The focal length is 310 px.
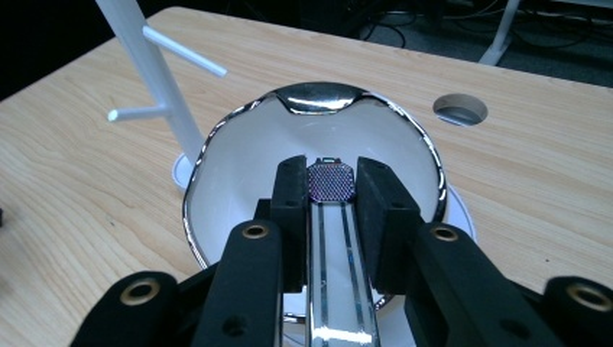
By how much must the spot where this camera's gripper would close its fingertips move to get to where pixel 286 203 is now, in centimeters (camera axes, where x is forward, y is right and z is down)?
(-3.1, -1.4, -0.1)

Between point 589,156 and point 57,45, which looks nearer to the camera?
point 589,156

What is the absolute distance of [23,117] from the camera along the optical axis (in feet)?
1.320

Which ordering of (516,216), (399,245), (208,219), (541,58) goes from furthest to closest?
(541,58)
(516,216)
(208,219)
(399,245)

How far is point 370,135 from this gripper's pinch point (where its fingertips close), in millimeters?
85

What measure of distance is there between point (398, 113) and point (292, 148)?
0.083 meters

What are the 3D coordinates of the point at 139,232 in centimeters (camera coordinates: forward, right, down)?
(26.3, -14.0, 4.9)

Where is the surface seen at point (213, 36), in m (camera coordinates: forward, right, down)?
(0.478, -0.140, -0.210)

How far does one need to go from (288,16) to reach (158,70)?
52.29 inches

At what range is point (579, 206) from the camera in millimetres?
227

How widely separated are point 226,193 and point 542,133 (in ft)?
0.901

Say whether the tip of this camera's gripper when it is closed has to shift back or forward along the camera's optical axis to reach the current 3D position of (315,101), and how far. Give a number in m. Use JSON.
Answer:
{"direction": "forward", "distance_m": 0.043}

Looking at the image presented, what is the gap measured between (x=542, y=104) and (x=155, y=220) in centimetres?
37.2

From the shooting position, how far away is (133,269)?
0.241 meters

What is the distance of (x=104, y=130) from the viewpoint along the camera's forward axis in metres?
0.361

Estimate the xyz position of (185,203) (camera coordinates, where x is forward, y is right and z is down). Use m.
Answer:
(0.160, -0.061, 0.015)

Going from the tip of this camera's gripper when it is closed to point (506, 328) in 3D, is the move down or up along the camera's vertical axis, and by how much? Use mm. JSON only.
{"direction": "down", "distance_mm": 17}

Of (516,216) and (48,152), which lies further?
(48,152)

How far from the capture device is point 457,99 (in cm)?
32.5

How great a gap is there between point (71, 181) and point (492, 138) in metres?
0.407

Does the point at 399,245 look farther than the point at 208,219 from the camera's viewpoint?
No

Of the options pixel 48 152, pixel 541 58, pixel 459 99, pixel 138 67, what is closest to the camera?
pixel 138 67

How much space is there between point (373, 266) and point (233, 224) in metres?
0.136

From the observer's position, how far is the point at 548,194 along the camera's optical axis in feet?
0.774

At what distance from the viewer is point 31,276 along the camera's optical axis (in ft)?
0.820

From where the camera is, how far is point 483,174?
25.5cm

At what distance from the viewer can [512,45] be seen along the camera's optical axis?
1.451 metres
